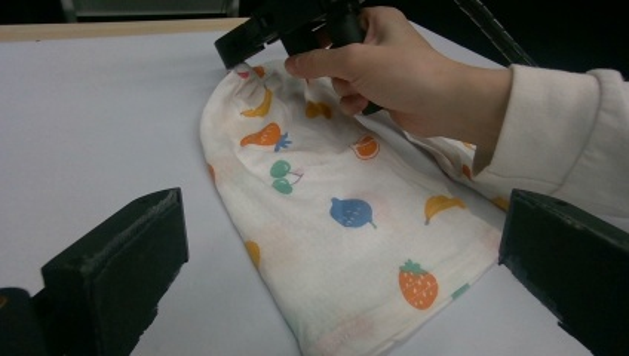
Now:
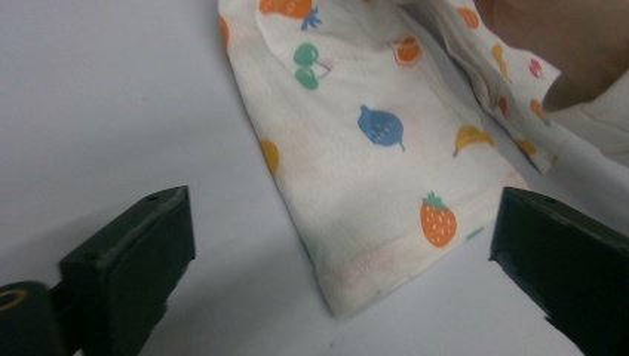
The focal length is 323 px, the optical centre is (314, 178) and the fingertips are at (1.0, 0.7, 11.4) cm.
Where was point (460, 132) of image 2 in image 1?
[428, 203]
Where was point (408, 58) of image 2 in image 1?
[368, 153]
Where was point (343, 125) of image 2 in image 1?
[316, 217]
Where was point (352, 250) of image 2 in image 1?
[331, 321]
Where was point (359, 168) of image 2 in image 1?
[335, 250]
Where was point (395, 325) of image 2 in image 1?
out of view
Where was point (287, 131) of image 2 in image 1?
[266, 231]
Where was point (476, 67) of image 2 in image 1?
[435, 146]
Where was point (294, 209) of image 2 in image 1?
[276, 293]
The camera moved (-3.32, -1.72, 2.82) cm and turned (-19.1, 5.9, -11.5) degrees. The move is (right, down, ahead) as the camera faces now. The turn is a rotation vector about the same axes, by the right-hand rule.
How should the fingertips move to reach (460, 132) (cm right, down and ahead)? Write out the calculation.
Match in image 1: (428, 203)
Lens distortion: small
With the camera's turn undone = (428, 203) rotated by (19.1, -5.9, 11.5) degrees = (397, 114)
Shift in x = 397 - 460 = -63 px
Pixels from centre = 397 - 314 = 83 px
Depth = (focal length * move right - pixels from centre * move ahead) / shift = (323 * (-3.32) - 83 * 2.82) / (-63) = (-1072.36 - 234.06) / (-63) = -1306.42 / (-63) = 20.7 cm
Right of the camera = (x - centre x) * depth / focal length = (460 - 314) * 20.7 / 323 = 9.4 cm
Down from the camera = (y - centre y) * depth / focal length = (132 - 178) * 20.7 / 323 = -2.9 cm
Offset = (right, down, depth) - fingertips = (9.4, -2.9, 20.7) - (1.0, 0.7, 11.4) = (8.4, -3.6, 9.3) cm
Would the fingertips close on that exact spot? no
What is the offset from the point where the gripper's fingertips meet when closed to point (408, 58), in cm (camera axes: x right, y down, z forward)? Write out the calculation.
Match in image 1: (368, 153)
Lens distortion: small
With the camera's turn undone = (368, 153) rotated by (19.1, -5.9, 11.5) degrees = (353, 48)
Shift in x = 353 - 408 = -55 px
Pixels from centre = 353 - 314 = 39 px
Depth = (focal length * move right - pixels from centre * move ahead) / shift = (323 * (-3.32) - 39 * 2.82) / (-55) = (-1072.36 - 109.98) / (-55) = -1182.34 / (-55) = 21.5 cm
Right of the camera = (x - centre x) * depth / focal length = (408 - 314) * 21.5 / 323 = 6.3 cm
Down from the camera = (y - centre y) * depth / focal length = (58 - 178) * 21.5 / 323 = -8.0 cm
Offset = (right, down, depth) - fingertips = (6.3, -8.0, 21.5) - (1.0, 0.7, 11.4) = (5.3, -8.7, 10.1) cm
Would the fingertips close on that exact spot? no
